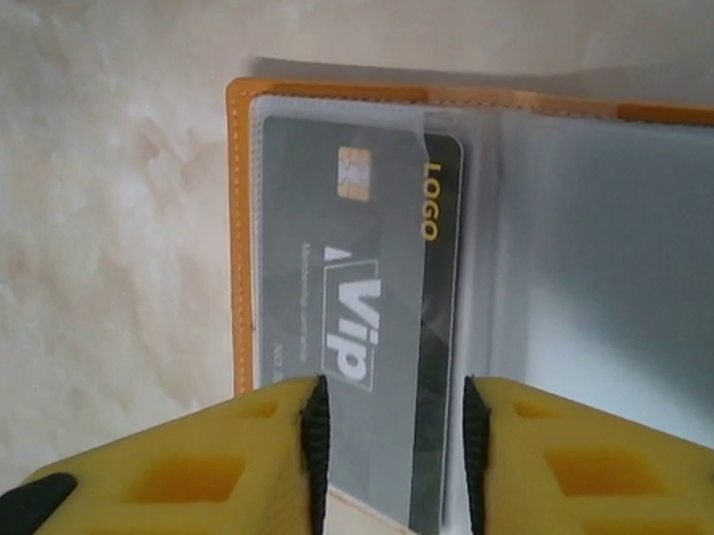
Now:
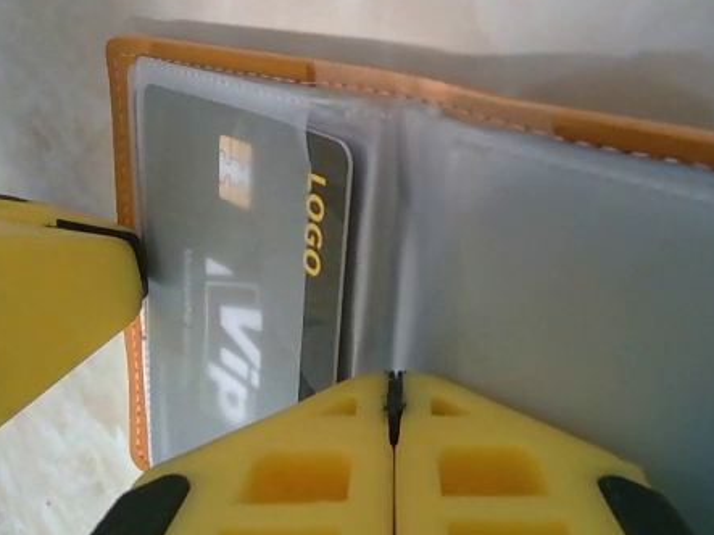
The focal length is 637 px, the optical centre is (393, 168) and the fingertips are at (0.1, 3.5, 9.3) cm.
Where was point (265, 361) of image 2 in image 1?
[384, 321]
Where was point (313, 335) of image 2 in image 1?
[432, 290]
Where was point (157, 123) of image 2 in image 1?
[276, 145]
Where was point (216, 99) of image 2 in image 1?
[336, 120]
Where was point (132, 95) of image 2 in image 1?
[252, 124]
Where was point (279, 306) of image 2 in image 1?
[399, 273]
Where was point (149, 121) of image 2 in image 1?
[268, 145]
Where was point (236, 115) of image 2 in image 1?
[355, 130]
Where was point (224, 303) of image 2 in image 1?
[343, 281]
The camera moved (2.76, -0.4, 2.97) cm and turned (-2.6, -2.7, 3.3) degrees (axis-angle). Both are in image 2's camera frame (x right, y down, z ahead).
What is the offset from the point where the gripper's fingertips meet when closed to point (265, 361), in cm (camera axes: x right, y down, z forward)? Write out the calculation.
Match in image 1: (384, 321)
Lens distortion: small
Corrected for the turn = (384, 321) rotated by (2.6, 2.7, -3.3) degrees = (422, 290)
Parallax in x = 422 - 265 = 157 px
Pixels from centre = 422 - 393 = 29 px
Depth = (focal length * move right - pixels from centre * move ahead) / parallax = (637 * 2.76 - 29 * 2.97) / 157 = (1758.12 - 86.13) / 157 = 1671.99 / 157 = 10.6 cm
Right of the camera = (x - centre x) * depth / focal length = (265 - 393) * 10.6 / 637 = -2.1 cm
Down from the camera = (y - centre y) * depth / focal length = (361 - 168) * 10.6 / 637 = 3.2 cm
From the fingertips = (right, down, depth) - fingertips = (-2.1, 3.2, 10.6) - (0.1, 3.5, 9.3) = (-2.2, -0.3, 1.3) cm
Between the fingers? maybe
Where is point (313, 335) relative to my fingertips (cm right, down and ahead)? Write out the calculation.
Match in image 1: (432, 290)
Lens distortion: small
Corrected for the turn = (432, 290) rotated by (2.6, 2.7, -3.3) degrees = (468, 257)
Parallax in x = 468 - 313 = 155 px
Pixels from centre = 468 - 393 = 75 px
Depth = (focal length * move right - pixels from centre * move ahead) / parallax = (637 * 2.76 - 75 * 2.97) / 155 = (1758.12 - 222.75) / 155 = 1535.37 / 155 = 9.9 cm
Right of the camera = (x - centre x) * depth / focal length = (313 - 393) * 9.9 / 637 = -1.2 cm
Down from the camera = (y - centre y) * depth / focal length = (335 - 168) * 9.9 / 637 = 2.6 cm
From the fingertips = (right, down, depth) - fingertips = (-1.2, 2.6, 9.9) - (0.1, 3.5, 9.3) = (-1.3, -0.9, 0.6) cm
Between the fingers? maybe
